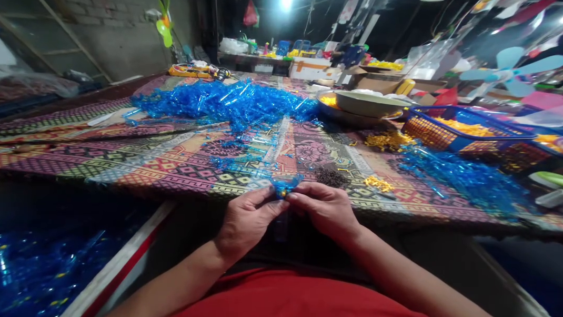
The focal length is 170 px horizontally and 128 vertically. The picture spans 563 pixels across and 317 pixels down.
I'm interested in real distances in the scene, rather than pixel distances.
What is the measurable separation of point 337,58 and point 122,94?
4.028 ft

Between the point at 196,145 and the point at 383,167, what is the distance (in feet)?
1.798

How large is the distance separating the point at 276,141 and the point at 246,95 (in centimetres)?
31.5

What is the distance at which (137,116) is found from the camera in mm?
506

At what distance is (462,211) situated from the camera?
0.451m

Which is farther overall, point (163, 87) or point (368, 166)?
point (163, 87)

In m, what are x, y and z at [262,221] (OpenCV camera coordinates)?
(-0.027, 0.109, 0.227)

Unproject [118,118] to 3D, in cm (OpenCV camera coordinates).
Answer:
(-54.1, -17.3, 47.1)

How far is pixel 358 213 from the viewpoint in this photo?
15.01 inches

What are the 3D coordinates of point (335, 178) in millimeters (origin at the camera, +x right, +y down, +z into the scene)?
(130, 62, 440)

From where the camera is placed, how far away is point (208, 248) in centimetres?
21.2

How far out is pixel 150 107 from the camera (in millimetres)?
536

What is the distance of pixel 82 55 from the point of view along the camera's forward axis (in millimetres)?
1325

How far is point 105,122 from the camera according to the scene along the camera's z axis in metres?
0.446

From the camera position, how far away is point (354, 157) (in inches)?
21.57

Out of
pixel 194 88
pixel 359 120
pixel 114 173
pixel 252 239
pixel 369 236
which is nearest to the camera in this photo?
pixel 252 239

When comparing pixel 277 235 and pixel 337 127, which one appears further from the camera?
pixel 337 127

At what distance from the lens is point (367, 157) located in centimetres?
56.1

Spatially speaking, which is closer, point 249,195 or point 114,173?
point 249,195

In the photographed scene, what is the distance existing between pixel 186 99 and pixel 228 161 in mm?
428

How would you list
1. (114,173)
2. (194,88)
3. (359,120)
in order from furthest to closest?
(359,120) > (194,88) > (114,173)

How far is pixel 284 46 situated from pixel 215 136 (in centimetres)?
298.6

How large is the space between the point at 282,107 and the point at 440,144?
1.837 feet
